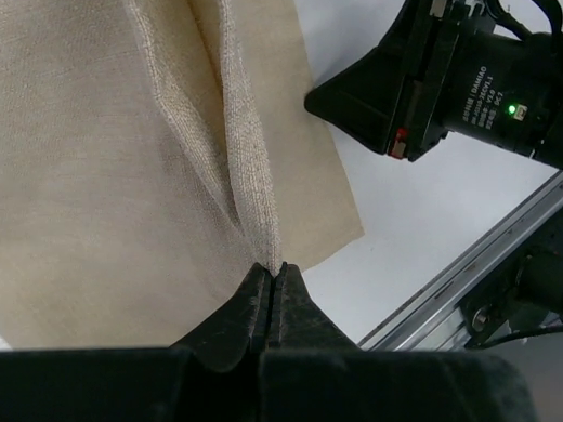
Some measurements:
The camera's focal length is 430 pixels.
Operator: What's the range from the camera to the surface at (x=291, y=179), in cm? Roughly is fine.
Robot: It's about 33 centimeters away.
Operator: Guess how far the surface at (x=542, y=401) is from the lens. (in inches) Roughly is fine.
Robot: I'd say 23 inches.
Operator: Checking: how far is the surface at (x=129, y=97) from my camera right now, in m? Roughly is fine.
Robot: It's 0.27 meters away.
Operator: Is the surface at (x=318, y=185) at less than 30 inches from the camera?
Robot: yes
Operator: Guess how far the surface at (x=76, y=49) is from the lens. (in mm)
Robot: It's 250 millimeters away.
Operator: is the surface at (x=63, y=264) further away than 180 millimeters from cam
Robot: yes
